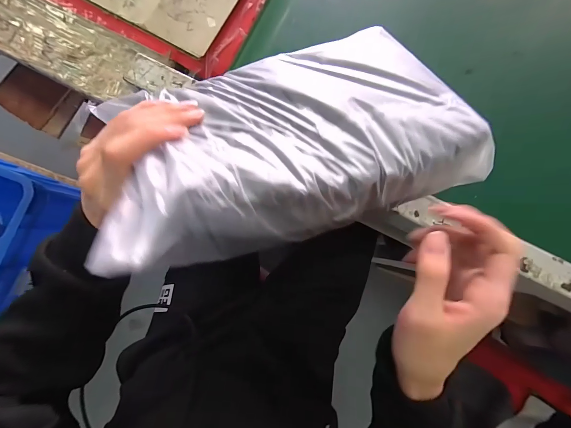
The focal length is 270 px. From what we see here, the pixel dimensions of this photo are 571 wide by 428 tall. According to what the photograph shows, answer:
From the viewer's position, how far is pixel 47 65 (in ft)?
1.255

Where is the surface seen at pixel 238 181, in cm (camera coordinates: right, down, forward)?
(-2.9, -1.9, 16.2)

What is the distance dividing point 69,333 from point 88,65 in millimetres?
360

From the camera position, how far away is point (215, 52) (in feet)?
1.310

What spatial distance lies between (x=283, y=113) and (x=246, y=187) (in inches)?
3.40

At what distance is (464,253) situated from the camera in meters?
0.219

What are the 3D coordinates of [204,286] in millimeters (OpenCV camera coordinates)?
(-122, 111, 406)

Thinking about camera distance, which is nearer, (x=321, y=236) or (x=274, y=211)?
(x=274, y=211)

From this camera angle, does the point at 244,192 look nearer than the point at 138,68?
Yes

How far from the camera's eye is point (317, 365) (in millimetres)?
415

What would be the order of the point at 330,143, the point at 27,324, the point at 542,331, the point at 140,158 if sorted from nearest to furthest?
the point at 140,158
the point at 330,143
the point at 27,324
the point at 542,331

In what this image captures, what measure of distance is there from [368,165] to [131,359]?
44.3 cm

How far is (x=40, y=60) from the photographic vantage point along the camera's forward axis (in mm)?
382

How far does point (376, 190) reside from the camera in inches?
8.00

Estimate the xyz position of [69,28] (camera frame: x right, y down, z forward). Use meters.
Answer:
(-0.313, -0.269, 0.388)

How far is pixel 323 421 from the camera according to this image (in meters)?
0.395

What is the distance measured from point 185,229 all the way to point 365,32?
263 mm

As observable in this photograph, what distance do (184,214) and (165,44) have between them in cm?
35.6

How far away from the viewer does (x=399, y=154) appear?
0.198 metres

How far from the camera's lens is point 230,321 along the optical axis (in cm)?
41.7

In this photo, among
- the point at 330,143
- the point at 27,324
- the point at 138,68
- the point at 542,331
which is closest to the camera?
the point at 330,143

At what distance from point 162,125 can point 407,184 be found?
0.187m

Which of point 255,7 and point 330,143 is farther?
point 255,7
